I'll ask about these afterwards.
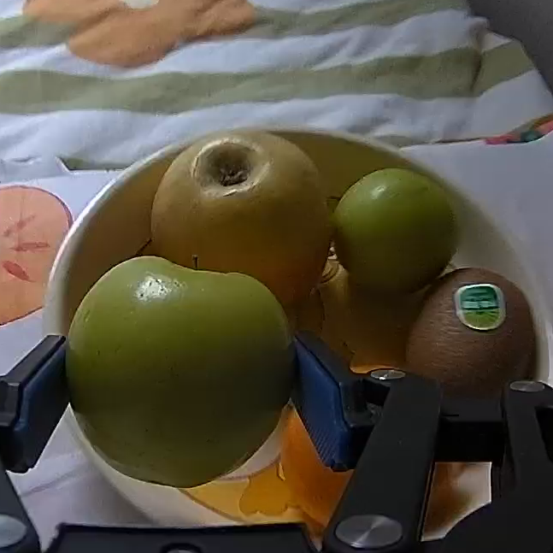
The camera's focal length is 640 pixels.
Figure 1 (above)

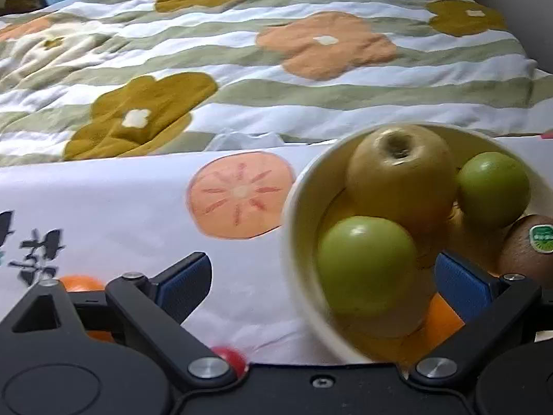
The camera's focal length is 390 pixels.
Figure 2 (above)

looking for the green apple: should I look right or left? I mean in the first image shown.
Left.
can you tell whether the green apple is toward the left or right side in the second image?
Right.
